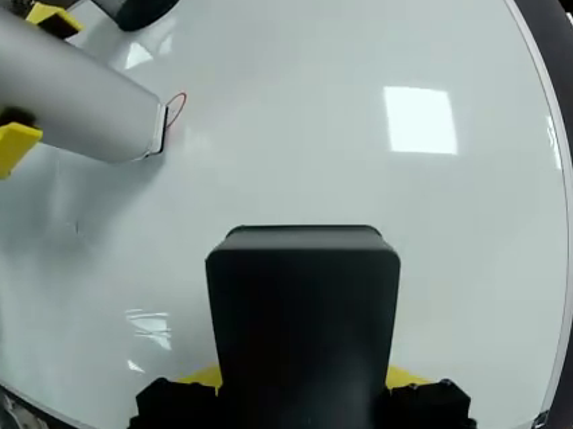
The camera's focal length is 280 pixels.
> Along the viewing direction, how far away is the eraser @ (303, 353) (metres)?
0.069 metres
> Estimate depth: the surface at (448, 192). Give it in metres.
0.173 metres
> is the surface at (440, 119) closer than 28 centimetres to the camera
Yes
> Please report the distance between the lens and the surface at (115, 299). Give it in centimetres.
20.1 centimetres
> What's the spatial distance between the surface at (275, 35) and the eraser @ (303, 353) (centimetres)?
22.2 centimetres
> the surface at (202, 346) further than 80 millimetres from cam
Yes
